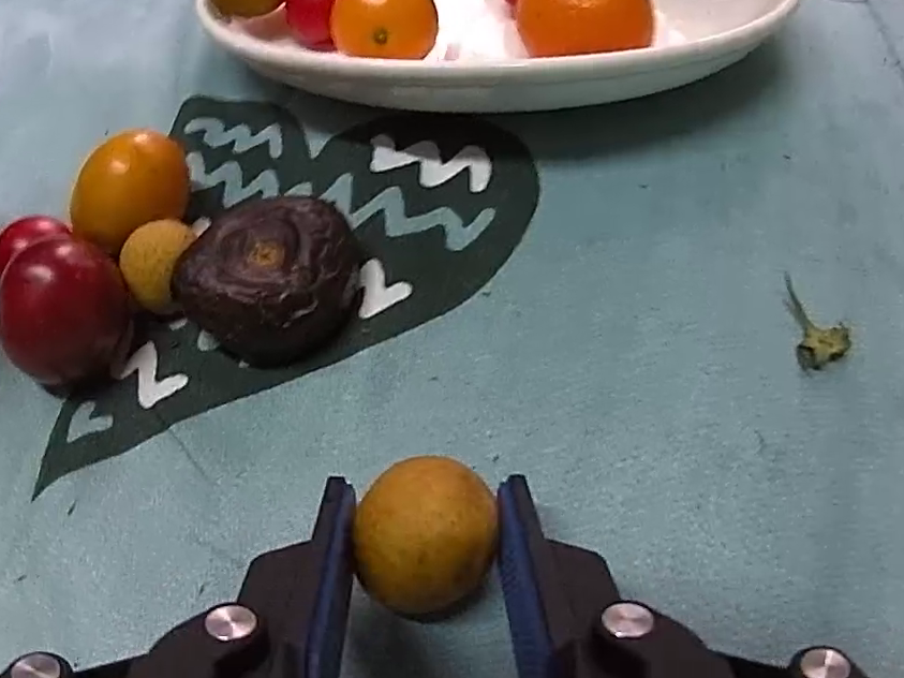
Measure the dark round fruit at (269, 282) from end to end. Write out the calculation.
Actual size ≈ 4.4 cm
Edge pixels: (218, 339), (336, 210)
Apparent size = √((336 − 218)² + (339 − 210)²) = 175 px
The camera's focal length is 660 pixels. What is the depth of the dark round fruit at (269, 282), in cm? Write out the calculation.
Depth = focal length × actual size / apparent size = 660 × 4.4 / 175 = 16.6 cm
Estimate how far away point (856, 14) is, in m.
0.235
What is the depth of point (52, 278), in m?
0.147
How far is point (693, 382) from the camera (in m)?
0.140
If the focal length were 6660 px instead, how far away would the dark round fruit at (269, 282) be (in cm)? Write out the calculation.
Depth = focal length × actual size / apparent size = 6660 × 4.4 / 175 = 167.5 cm
